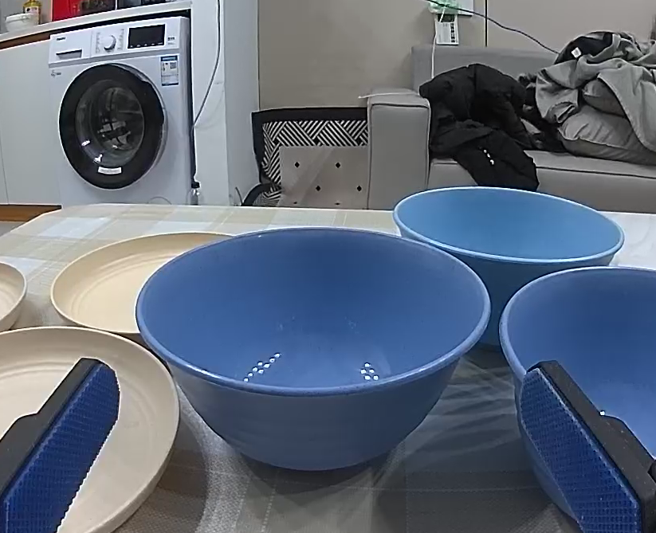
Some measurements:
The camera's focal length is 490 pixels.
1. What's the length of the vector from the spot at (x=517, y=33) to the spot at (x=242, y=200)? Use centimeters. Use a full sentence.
Going straight from the spot at (x=517, y=33) to the spot at (x=242, y=200) covers 158.2 centimeters.
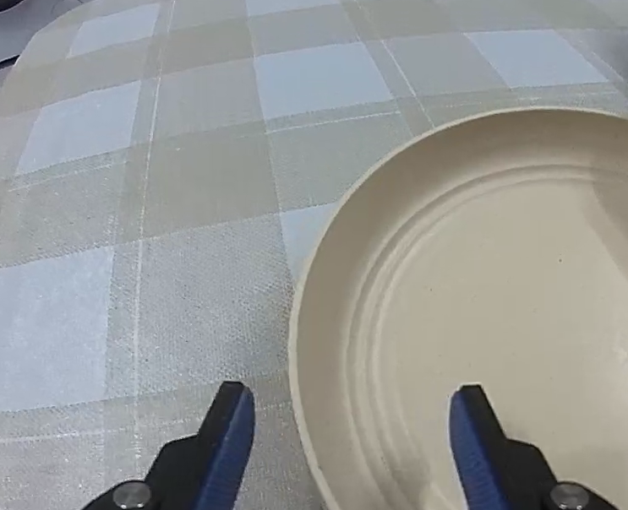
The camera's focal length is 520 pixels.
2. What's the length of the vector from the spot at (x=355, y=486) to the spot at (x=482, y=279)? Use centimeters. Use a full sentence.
Going straight from the spot at (x=355, y=486) to the spot at (x=482, y=279) covers 9.8 centimeters.
